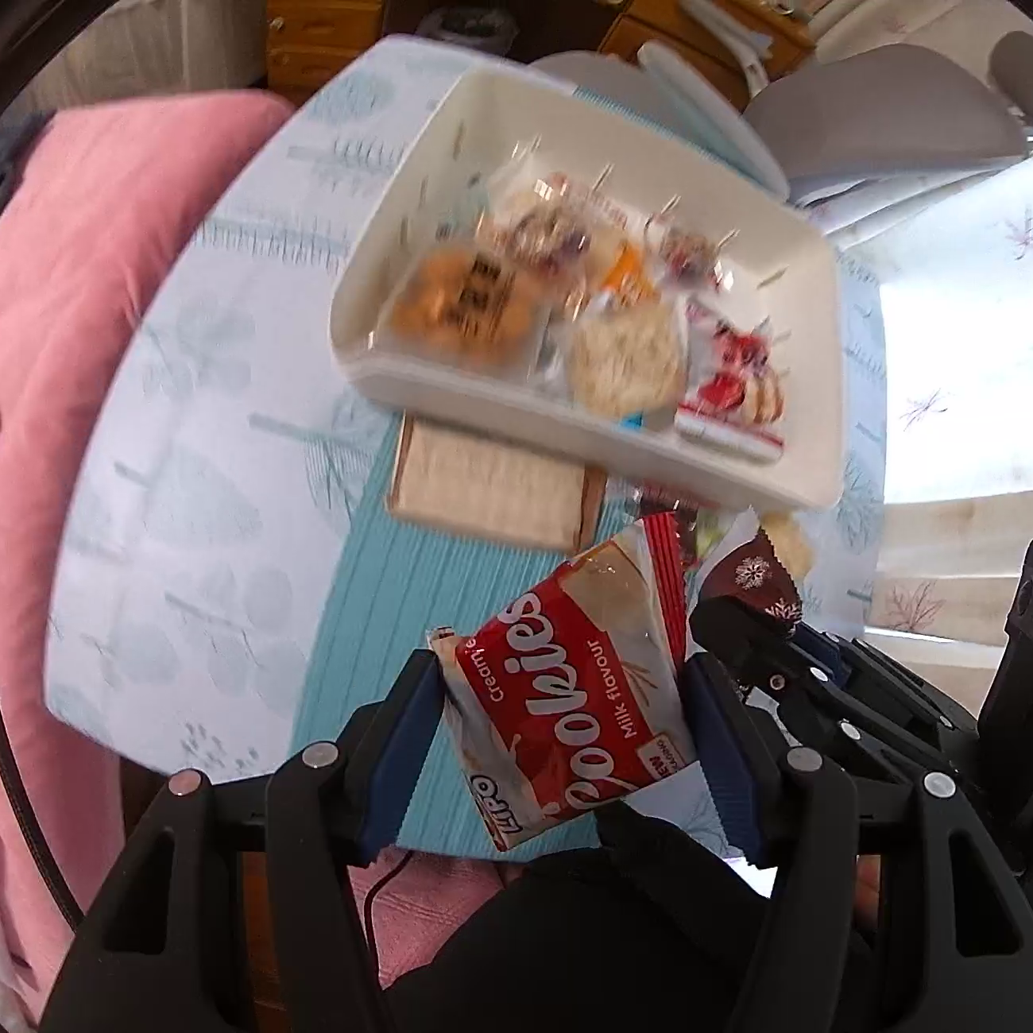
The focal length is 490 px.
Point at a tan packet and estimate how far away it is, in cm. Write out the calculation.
Position in the image: (489, 489)
Opposite edges: (394, 466), (597, 520)
Size in the image = √((597 − 394)² + (520 − 466)²) = 210 px
Real size ≈ 12.8 cm
Depth = focal length × real size ÷ size in the image = 490 × 12.8 ÷ 210 = 29.9 cm
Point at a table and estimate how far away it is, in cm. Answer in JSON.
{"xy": [163, 517], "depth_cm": 21.9}
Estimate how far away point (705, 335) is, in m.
0.306
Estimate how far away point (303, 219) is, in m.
0.263
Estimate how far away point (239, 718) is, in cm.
22.8
